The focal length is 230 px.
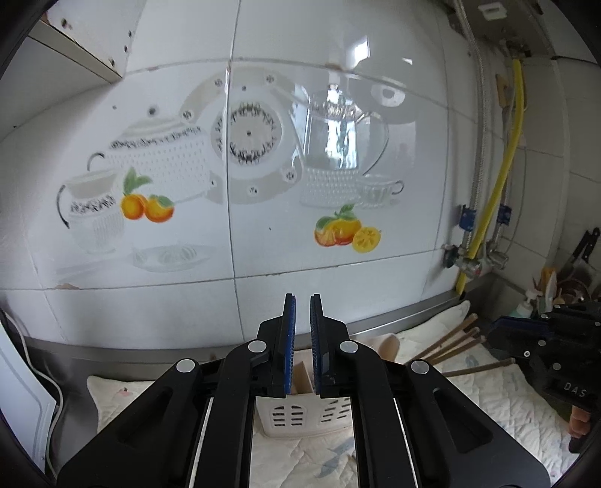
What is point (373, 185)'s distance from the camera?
281mm

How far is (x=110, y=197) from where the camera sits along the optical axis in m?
0.184

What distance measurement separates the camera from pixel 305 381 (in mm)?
240

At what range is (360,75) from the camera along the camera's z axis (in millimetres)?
223

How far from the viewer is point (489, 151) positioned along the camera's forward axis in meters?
0.338

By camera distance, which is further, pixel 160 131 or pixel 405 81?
pixel 405 81

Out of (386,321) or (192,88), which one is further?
(386,321)

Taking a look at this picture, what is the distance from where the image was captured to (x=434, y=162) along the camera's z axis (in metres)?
0.300

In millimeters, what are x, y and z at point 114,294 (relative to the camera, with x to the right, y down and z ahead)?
(-242, 66, 218)

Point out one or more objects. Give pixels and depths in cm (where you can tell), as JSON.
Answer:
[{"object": "white slotted caddy", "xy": [301, 415], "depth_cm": 22.1}, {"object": "mat", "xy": [447, 340]}]

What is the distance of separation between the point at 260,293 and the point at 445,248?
33.3cm

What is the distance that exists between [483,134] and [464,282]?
1.030 feet

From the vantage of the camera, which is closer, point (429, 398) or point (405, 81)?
point (429, 398)

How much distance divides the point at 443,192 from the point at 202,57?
388mm

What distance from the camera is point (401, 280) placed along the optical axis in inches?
14.14

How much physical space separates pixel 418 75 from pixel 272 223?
0.990 feet

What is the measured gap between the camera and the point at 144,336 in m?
0.251

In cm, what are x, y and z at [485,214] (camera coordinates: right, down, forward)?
(36.0, -5.6, 35.1)
